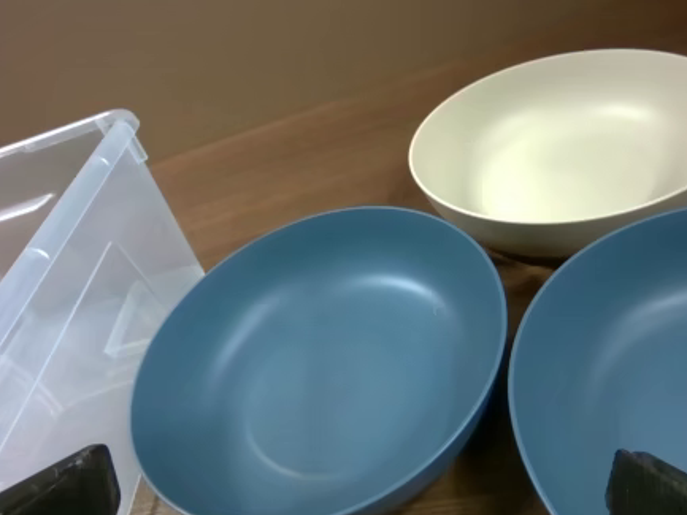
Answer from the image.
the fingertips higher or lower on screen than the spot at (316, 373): lower
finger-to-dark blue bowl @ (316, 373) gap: 214 millimeters
